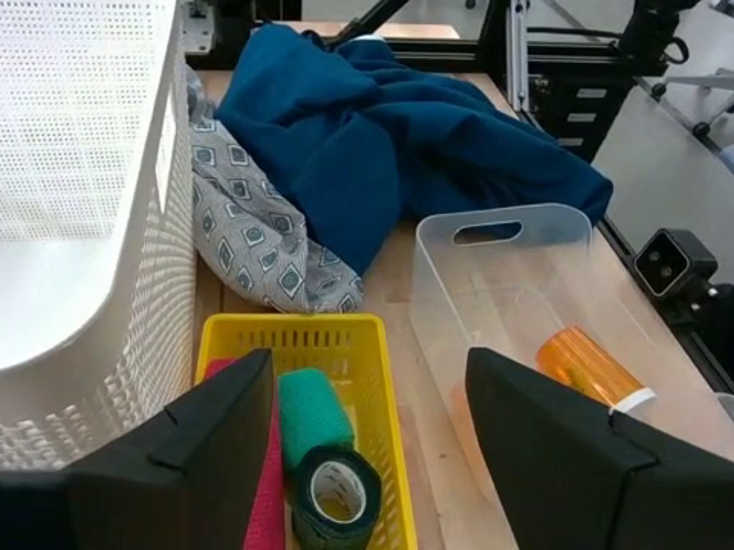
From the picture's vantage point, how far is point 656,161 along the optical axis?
7.962 ft

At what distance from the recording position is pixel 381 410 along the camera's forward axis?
0.28 m

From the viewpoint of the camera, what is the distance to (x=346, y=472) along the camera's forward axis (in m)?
0.25

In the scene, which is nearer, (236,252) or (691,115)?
(236,252)

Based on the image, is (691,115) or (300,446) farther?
(691,115)

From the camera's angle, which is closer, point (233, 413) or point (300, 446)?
point (233, 413)

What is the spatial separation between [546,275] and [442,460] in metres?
0.21

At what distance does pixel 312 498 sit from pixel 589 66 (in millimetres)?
765

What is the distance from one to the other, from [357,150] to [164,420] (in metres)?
0.36

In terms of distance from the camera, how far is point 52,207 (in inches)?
14.85

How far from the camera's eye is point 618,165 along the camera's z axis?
235.9 centimetres

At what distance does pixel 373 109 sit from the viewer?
1.388ft

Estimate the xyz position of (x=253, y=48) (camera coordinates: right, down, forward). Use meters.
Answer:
(-0.111, -0.221, 0.475)

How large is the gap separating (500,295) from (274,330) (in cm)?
20.5

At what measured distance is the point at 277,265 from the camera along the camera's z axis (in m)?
0.33

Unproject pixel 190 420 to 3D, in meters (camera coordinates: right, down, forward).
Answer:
(-0.025, 0.021, 0.068)

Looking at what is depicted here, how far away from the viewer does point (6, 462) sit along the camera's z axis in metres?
0.13
